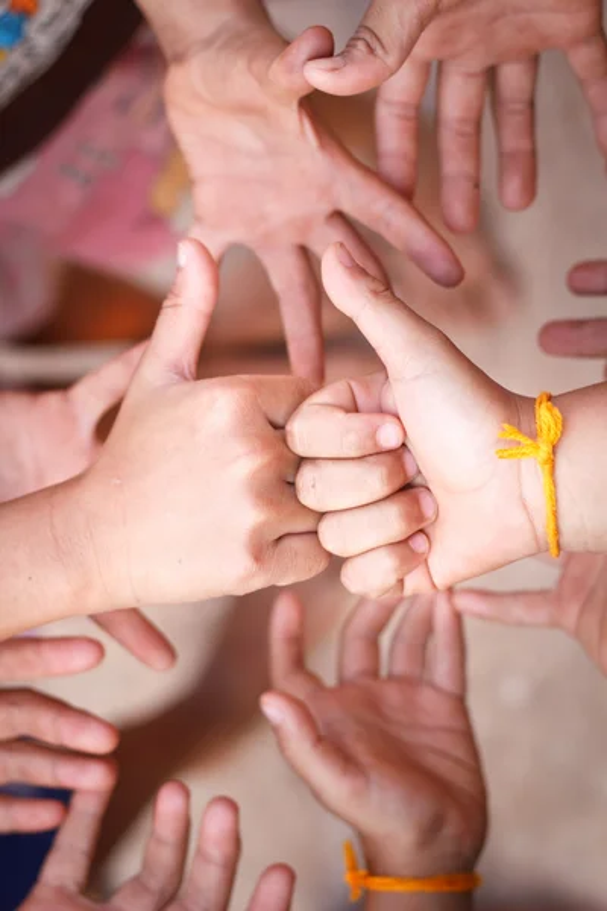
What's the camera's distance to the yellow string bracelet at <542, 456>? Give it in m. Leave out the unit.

0.448

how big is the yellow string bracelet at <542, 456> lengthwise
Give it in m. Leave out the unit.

0.053

